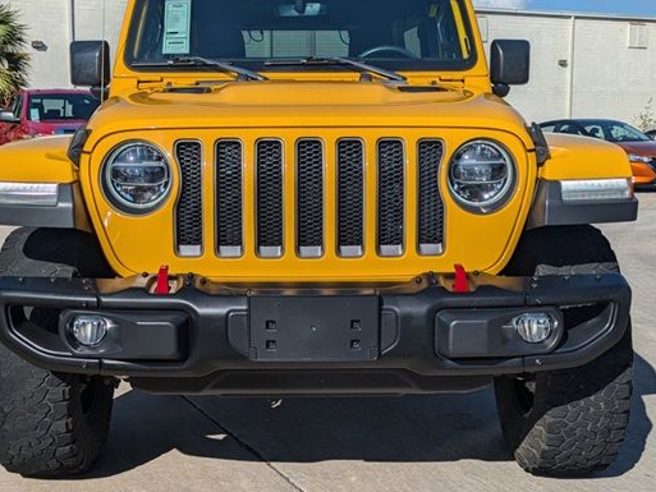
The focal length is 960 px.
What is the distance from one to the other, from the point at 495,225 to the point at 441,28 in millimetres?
1681

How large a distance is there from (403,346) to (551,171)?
0.86 metres

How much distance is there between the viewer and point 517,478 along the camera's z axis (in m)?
3.91

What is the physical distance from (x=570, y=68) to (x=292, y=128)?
33.0 m

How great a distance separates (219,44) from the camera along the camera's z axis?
460cm

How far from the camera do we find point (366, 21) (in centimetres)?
472

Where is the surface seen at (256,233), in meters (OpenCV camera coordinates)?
(-0.25, -0.04, 3.34)

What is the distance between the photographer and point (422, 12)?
4766 mm

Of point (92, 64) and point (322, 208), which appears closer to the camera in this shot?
point (322, 208)

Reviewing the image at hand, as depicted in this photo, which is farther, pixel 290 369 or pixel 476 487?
pixel 476 487

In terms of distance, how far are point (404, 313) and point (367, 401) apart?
2.00 m

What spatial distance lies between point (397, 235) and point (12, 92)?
62.9 feet

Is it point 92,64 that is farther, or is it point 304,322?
point 92,64

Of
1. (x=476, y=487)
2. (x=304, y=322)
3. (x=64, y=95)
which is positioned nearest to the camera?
(x=304, y=322)

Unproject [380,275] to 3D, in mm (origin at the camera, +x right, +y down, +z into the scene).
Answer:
(185, 104, 3402)

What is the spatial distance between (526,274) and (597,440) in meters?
0.70

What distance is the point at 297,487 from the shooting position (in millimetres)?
3784

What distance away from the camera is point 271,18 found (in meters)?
4.70

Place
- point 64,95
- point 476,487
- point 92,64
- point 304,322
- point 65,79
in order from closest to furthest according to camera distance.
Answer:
point 304,322 → point 476,487 → point 92,64 → point 64,95 → point 65,79

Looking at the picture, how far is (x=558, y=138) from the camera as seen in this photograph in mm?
3813

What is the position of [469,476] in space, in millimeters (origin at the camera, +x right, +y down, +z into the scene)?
(574, 932, 3933)

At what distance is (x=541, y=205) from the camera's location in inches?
134

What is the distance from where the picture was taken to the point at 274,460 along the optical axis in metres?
4.10
